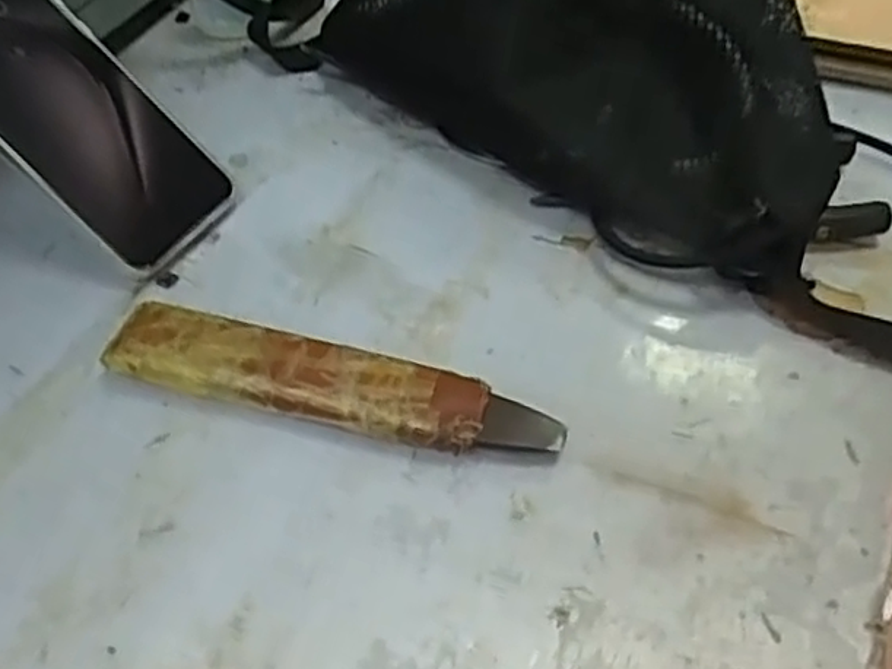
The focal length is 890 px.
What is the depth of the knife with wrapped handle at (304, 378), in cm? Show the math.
Edge pixels: (115, 335), (565, 437)
Actual size ≈ 18.9 cm
Size in the image = √((565 − 115)² + (437 − 335)²) = 461 px
Distance = focal length × actual size ÷ size in the image = 890 × 18.9 ÷ 461 = 36.5 cm
